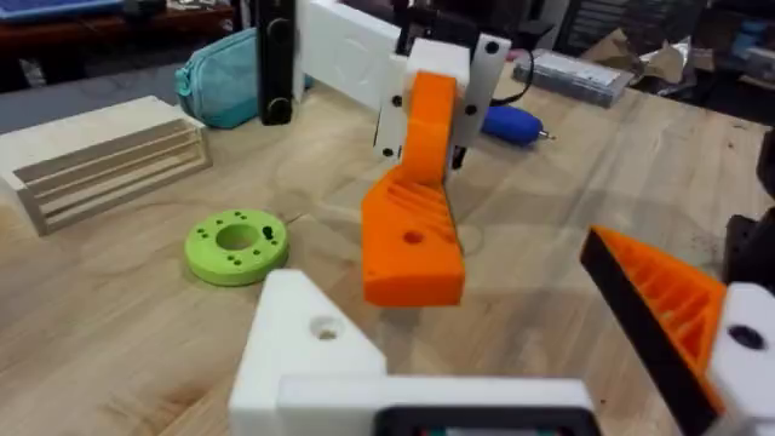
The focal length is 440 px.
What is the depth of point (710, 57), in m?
1.450
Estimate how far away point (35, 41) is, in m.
1.149
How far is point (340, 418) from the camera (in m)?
0.101
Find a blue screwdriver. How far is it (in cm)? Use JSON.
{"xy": [512, 125], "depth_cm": 60.5}
